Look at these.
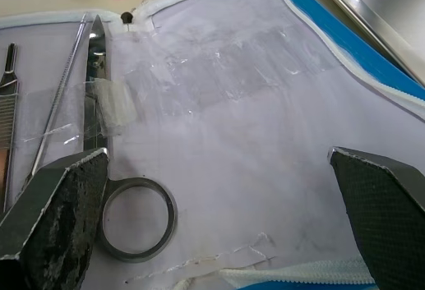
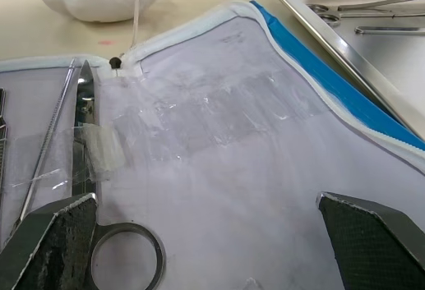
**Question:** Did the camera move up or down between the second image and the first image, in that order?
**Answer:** Down

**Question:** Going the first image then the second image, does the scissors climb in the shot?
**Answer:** No

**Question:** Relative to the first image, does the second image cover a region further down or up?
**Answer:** Up

